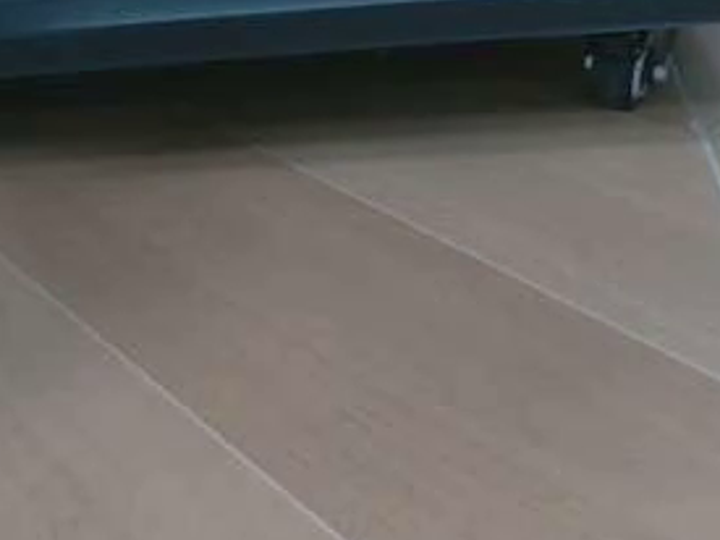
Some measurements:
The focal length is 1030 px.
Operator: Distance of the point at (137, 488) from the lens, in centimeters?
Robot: 32.9 centimeters.
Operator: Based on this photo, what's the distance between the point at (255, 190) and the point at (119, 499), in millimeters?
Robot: 200 millimeters.
